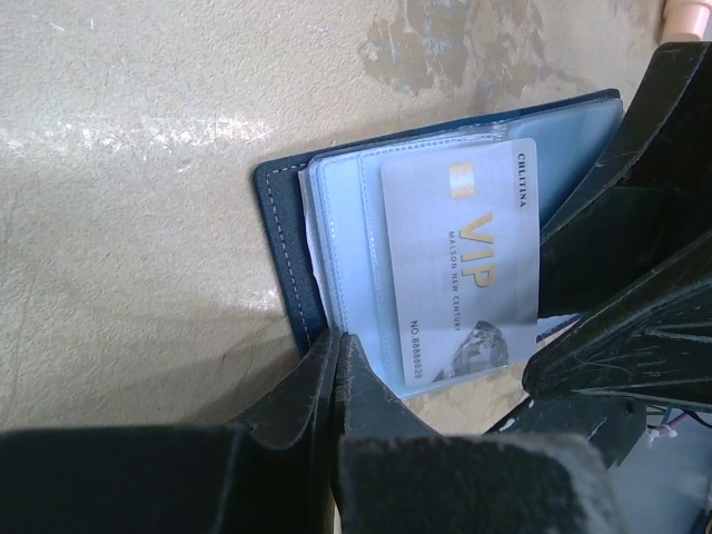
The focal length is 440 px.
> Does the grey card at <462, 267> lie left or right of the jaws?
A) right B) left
A
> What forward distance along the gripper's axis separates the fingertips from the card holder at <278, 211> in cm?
2.0cm
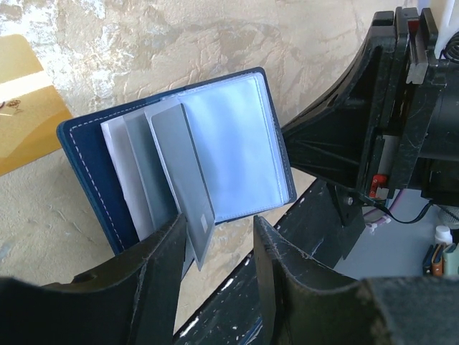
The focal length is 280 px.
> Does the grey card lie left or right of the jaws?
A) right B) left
B
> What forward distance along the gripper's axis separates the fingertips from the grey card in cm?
2.7cm
